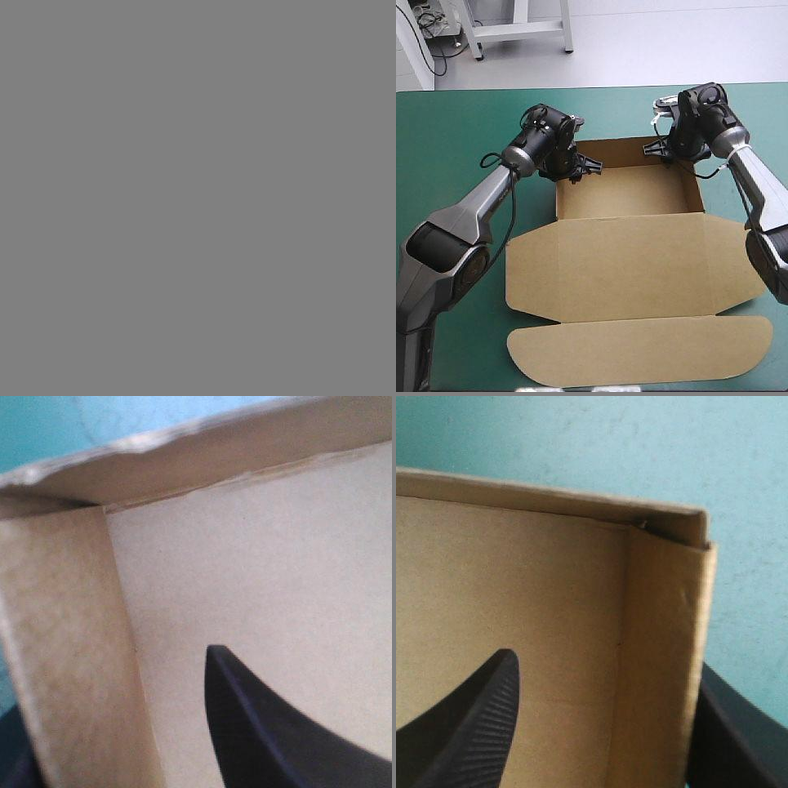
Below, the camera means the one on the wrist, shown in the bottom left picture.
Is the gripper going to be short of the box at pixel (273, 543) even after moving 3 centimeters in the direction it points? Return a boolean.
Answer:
True
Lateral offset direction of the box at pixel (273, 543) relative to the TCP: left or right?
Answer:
Hmm, right.
